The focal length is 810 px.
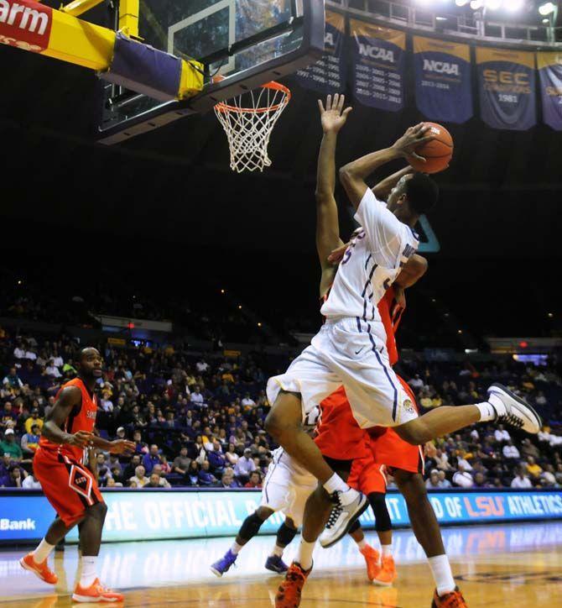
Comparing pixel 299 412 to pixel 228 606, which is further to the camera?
pixel 228 606

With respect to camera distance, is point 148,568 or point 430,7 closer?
point 148,568

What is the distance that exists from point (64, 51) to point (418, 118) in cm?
1531

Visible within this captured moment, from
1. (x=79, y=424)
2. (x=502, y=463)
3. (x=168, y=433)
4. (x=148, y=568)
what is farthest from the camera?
(x=502, y=463)

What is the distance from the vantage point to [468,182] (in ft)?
75.6

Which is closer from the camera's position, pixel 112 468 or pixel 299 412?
pixel 299 412

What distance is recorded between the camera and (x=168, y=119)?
700 centimetres

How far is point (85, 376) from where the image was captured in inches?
236

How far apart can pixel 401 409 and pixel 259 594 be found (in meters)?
2.29

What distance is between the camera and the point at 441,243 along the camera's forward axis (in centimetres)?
2511

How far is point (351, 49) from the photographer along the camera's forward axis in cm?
1639

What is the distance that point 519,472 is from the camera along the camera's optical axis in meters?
17.6

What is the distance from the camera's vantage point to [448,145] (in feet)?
14.8

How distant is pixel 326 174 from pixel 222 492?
7.85 metres

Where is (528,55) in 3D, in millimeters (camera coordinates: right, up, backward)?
(5591, 5591, -18250)

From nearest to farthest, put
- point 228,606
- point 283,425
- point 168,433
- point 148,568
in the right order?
point 283,425
point 228,606
point 148,568
point 168,433

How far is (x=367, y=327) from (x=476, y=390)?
21.0 m

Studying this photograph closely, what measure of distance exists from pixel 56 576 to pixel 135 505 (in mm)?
4213

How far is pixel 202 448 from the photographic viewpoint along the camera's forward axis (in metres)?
14.9

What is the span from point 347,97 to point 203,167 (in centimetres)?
445

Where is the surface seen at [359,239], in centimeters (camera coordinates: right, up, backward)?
(42, 35, -438)

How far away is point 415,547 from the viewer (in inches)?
387

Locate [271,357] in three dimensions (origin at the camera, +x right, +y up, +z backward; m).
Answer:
(-0.29, -1.62, -24.59)
